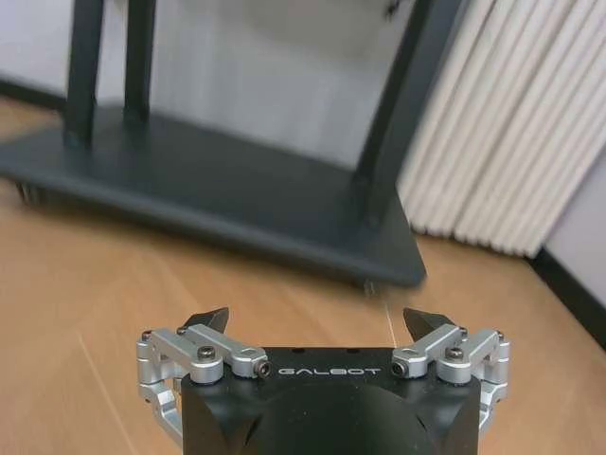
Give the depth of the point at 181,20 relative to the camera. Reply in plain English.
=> Along the camera's viewing axis, the point at 181,20 is 817 millimeters out.
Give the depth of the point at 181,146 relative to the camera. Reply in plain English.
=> Along the camera's viewing axis, the point at 181,146 is 750 millimeters out.
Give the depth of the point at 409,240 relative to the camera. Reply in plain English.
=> Along the camera's viewing axis, the point at 409,240 is 642 millimeters out.
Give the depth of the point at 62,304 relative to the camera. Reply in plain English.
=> Along the camera's viewing axis, the point at 62,304 is 446 millimeters out.
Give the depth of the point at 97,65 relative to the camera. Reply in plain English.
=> Along the camera's viewing axis, the point at 97,65 is 588 millimeters out.
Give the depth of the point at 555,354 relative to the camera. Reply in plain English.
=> Along the camera's viewing axis, the point at 555,354 is 625 millimeters out.
